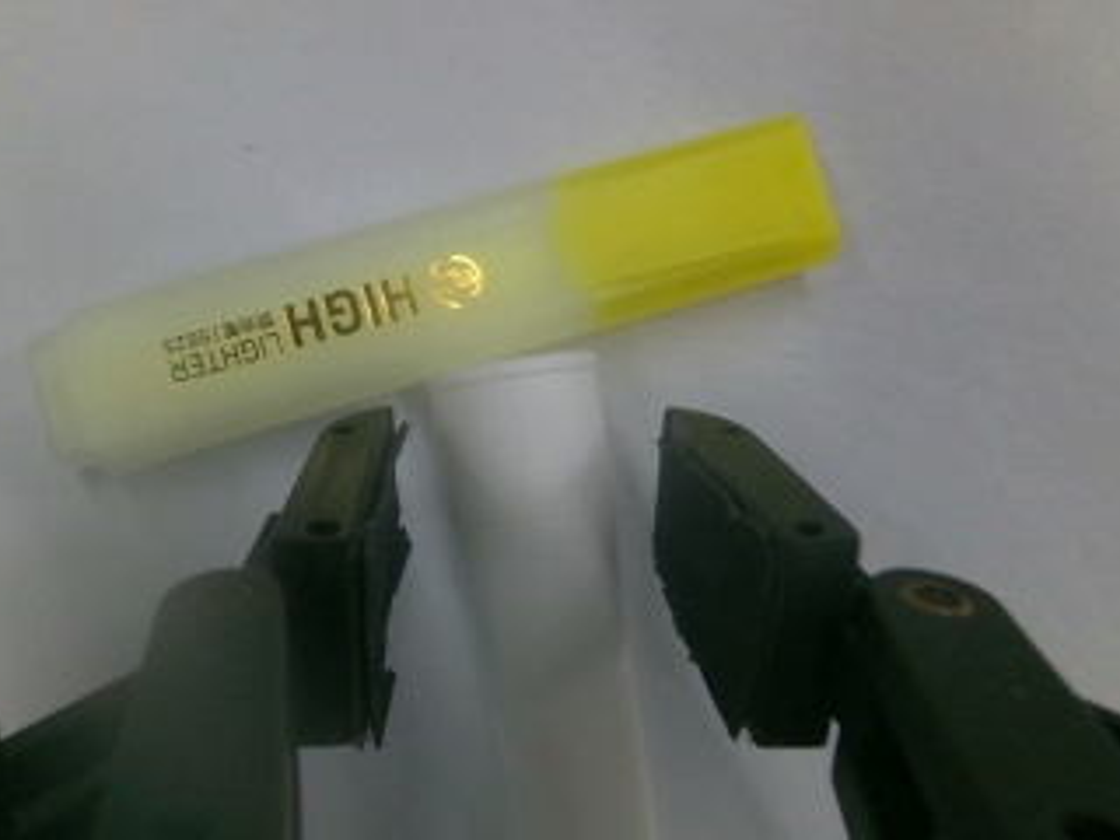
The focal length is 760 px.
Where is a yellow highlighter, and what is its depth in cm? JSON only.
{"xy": [232, 351], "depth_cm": 10.8}
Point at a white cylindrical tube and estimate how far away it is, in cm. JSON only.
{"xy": [516, 411], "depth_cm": 8.8}
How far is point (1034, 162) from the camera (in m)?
0.125
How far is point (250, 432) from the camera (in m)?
0.112
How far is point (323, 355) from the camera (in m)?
0.109
